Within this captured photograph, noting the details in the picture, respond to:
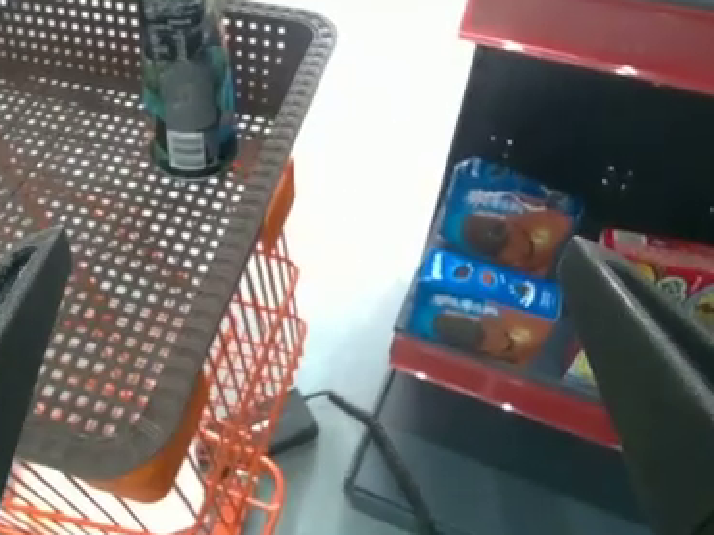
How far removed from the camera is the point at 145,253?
1.322ft

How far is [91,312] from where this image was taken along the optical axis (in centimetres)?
37.1

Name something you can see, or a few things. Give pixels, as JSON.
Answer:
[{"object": "cart", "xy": [233, 399]}]

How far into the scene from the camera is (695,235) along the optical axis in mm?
774

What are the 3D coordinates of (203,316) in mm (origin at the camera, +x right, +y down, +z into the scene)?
(-72, 23, 289)

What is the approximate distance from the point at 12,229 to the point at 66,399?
0.471 feet

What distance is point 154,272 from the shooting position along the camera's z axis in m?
0.394

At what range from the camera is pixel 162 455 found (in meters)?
0.261

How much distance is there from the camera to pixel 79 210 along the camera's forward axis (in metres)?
0.421

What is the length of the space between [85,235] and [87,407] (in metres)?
0.131

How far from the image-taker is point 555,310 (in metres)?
0.636

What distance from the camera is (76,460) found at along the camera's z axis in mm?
258

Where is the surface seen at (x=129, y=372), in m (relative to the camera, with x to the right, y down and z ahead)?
(-0.131, 0.061, 0.348)
